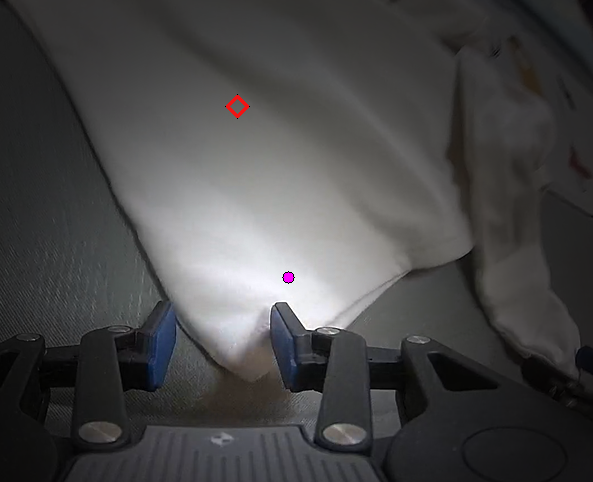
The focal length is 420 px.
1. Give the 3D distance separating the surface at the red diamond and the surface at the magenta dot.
~9.5 centimeters
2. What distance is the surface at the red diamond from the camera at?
About 21.5 centimeters from the camera.
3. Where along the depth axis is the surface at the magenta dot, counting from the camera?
19.8 centimeters, roughly.
